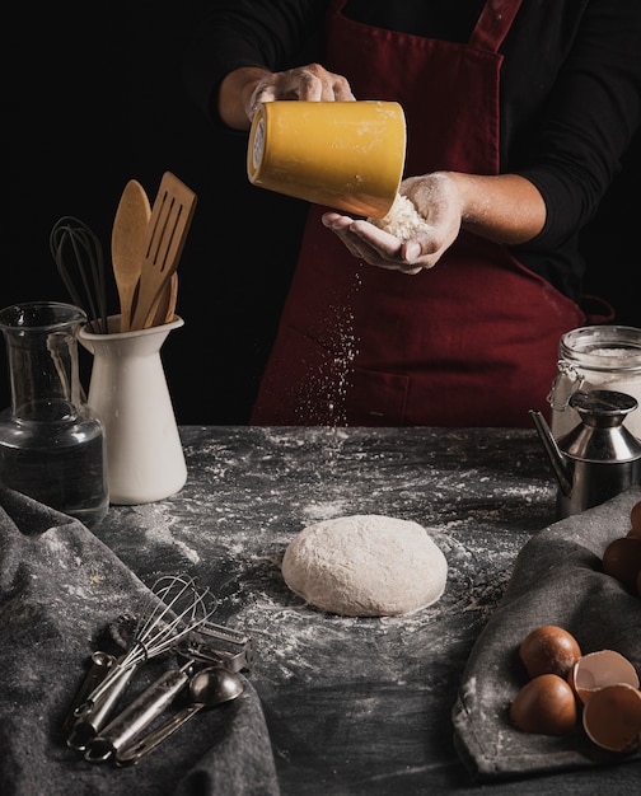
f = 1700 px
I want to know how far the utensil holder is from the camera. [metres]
approximately 1.69 meters
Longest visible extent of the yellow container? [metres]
approximately 0.14 meters
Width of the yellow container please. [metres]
approximately 0.09 meters
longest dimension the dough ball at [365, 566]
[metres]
approximately 0.15 meters
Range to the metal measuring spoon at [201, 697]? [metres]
approximately 1.35 meters
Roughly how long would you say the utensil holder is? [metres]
approximately 0.19 meters
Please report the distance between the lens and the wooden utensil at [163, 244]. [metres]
approximately 1.64 meters
